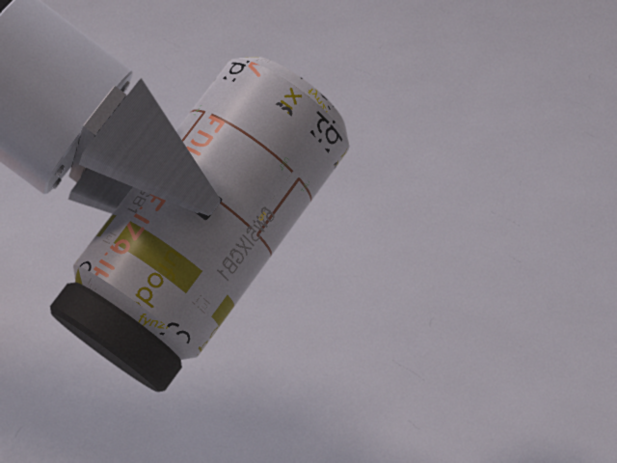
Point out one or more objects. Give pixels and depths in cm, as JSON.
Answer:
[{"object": "jar", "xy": [191, 260], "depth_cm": 54.7}]

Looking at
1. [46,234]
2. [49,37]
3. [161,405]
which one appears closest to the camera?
[49,37]

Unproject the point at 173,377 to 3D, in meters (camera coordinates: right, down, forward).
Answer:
(-0.052, 0.056, 0.563)

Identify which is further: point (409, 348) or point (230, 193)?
point (409, 348)

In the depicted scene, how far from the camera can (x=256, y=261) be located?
1.858 ft

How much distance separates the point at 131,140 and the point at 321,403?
0.29m

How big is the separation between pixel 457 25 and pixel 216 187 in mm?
663

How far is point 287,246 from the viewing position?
0.91m

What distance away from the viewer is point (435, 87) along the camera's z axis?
3.563 feet

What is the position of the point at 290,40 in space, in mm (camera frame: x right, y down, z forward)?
(-14, -154, 1172)

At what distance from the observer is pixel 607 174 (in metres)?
0.96

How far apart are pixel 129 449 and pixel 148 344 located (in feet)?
0.72

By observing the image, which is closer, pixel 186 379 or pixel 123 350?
pixel 123 350

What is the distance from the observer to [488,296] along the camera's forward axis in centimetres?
85.1

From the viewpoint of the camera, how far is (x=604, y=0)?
47.46 inches

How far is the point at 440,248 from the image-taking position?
2.946 ft

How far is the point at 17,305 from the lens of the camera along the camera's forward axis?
2.852ft
